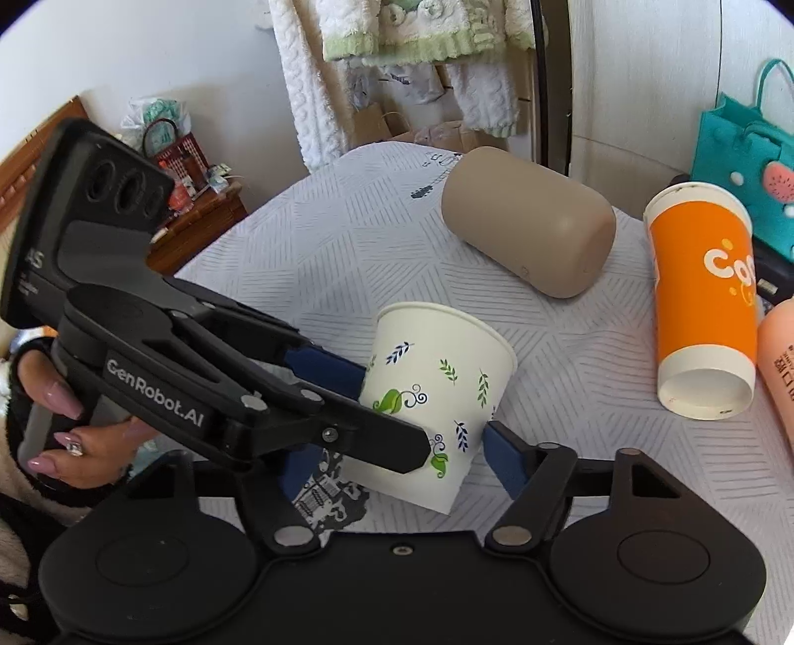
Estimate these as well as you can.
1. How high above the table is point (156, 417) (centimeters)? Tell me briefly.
It's 12.6cm up.
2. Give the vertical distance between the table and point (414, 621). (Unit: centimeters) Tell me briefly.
Its height is 13.5cm.
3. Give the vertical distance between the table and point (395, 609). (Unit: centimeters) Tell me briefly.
Its height is 13.4cm.
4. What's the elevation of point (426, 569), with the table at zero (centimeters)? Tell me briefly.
Its height is 12.8cm.
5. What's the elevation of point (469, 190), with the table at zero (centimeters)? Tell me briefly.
It's 5.8cm up.
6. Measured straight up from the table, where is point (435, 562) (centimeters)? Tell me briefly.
It's 12.6cm up.
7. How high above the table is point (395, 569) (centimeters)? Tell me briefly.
It's 12.8cm up.
